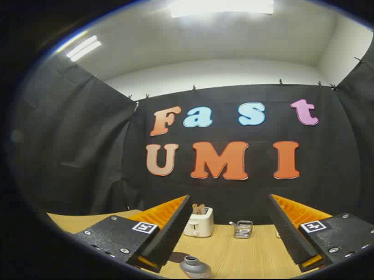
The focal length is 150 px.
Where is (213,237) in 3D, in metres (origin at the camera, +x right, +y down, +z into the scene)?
(0.091, 0.551, 0.578)

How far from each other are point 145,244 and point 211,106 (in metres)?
1.066

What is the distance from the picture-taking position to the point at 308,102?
757 millimetres

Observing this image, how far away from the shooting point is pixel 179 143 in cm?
107.1

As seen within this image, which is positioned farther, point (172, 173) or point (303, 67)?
point (303, 67)

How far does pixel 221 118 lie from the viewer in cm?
98.8

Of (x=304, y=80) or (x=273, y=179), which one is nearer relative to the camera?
(x=273, y=179)

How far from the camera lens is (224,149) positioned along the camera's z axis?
912 millimetres

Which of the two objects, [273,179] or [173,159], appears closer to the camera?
[273,179]

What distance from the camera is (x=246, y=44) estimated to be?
1.518 metres

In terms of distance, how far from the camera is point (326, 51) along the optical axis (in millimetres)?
1044

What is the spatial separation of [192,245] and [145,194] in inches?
27.48

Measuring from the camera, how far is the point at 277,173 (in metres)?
0.729

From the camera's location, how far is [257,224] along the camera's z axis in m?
0.687

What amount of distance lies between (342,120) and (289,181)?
657 millimetres

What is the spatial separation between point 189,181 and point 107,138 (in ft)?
2.489

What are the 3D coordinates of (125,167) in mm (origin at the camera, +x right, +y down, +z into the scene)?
(-538, 252, 1188)

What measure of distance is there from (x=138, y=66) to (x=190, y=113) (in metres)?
1.752

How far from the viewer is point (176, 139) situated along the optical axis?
1.092 m

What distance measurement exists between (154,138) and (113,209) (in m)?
0.761

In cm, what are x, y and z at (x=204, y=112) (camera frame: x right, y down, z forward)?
(12.1, -22.1, 105.9)
